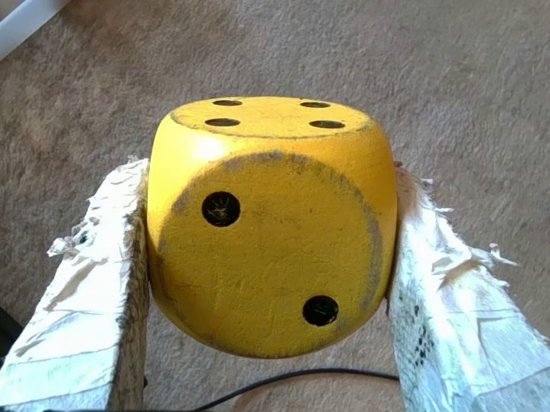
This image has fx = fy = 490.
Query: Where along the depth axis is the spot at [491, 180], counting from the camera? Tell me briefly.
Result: The estimated depth of the spot at [491, 180] from the camera is 602 mm.
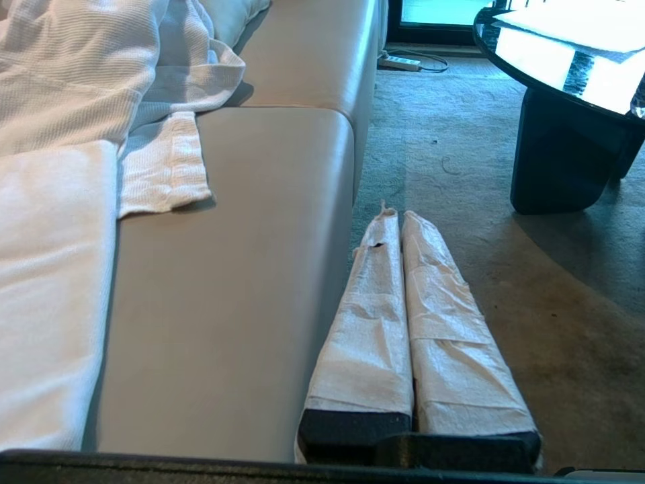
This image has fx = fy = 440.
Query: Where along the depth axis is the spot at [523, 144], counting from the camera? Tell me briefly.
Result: The estimated depth of the spot at [523, 144] from the camera is 998 mm.
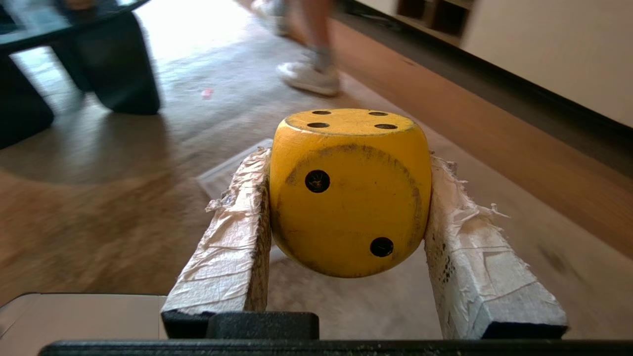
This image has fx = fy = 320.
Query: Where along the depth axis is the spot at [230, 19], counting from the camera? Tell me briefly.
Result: The estimated depth of the spot at [230, 19] from the camera is 1648 mm.
